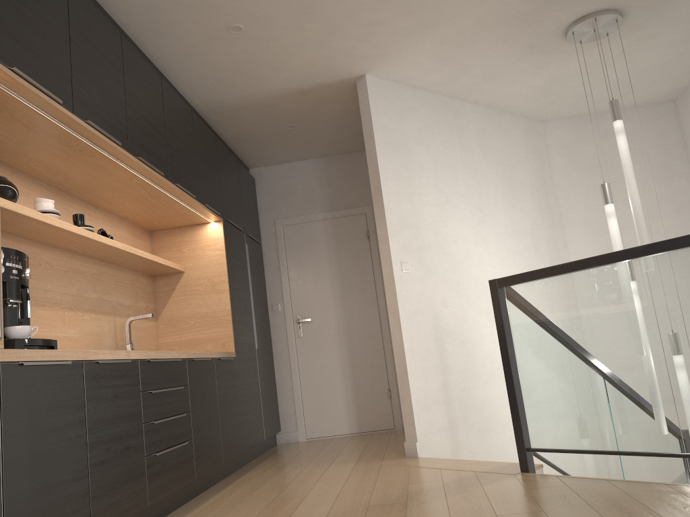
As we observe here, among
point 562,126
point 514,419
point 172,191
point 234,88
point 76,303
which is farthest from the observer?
point 562,126

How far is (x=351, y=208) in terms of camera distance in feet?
19.2

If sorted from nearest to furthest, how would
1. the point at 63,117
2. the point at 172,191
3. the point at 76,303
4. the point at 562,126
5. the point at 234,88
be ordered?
the point at 63,117
the point at 76,303
the point at 172,191
the point at 234,88
the point at 562,126

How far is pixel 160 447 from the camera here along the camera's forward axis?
3.04 m

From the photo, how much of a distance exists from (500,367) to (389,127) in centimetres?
201

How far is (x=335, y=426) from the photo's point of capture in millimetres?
5542

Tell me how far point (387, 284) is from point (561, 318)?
1.45m

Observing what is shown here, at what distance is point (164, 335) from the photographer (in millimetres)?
4601

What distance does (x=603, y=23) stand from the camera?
13.1 feet

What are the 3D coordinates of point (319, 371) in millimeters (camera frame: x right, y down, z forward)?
(-245, 1065, 5637)

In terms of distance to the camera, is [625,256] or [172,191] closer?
[625,256]

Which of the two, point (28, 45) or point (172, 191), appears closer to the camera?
point (28, 45)

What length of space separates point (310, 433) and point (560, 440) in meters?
3.07

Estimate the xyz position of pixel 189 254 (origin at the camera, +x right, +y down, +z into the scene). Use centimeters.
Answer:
(-122, -3, 468)

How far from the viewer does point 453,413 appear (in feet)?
13.7

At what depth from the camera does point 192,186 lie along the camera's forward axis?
161 inches

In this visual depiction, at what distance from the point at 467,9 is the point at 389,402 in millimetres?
3426

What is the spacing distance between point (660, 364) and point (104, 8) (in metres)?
3.28

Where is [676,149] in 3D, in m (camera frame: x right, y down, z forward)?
(3.09, -1.02, 5.57)

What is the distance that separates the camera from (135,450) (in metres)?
2.78

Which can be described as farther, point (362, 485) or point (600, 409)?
point (362, 485)

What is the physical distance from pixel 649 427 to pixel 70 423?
94.2 inches

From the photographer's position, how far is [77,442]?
2.33m
